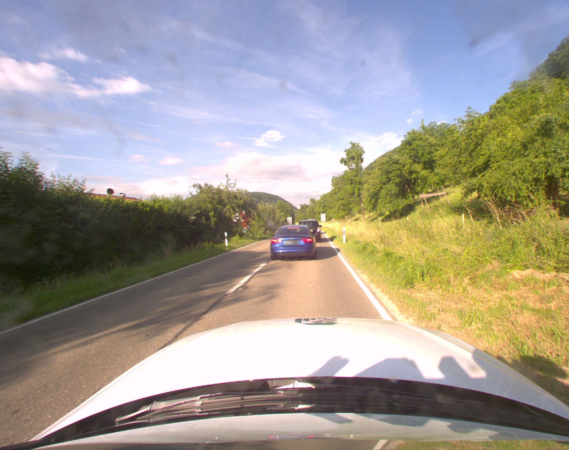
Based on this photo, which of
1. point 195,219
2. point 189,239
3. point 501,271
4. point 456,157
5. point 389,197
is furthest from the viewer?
point 389,197

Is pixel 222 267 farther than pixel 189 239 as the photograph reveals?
No

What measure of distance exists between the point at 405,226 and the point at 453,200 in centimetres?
986

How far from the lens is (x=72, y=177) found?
1082 centimetres

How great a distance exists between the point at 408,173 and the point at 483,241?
1813cm

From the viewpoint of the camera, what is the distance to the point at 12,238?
28.1ft

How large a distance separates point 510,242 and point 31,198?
1424cm

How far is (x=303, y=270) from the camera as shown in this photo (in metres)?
8.10

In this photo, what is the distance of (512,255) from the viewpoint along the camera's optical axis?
5204 mm

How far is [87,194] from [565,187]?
18.8m

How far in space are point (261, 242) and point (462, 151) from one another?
1506cm

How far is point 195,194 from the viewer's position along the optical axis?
28.1 m

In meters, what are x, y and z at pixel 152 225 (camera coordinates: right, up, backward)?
(-7.53, -0.02, -15.97)

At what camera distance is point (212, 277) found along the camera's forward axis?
299 inches

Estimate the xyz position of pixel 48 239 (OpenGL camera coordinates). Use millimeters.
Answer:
(-7851, -453, -9685)

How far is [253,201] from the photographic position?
99.9 feet

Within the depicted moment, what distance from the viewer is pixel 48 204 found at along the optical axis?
9654mm

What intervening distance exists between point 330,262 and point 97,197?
967cm

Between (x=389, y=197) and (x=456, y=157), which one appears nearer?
(x=456, y=157)

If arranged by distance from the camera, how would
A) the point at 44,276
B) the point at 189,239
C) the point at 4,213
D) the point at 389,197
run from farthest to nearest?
the point at 389,197
the point at 189,239
the point at 44,276
the point at 4,213

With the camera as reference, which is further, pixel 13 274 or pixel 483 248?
pixel 13 274

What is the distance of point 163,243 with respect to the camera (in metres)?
16.6

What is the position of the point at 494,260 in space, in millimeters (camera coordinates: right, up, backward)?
(5008, -835, -5696)
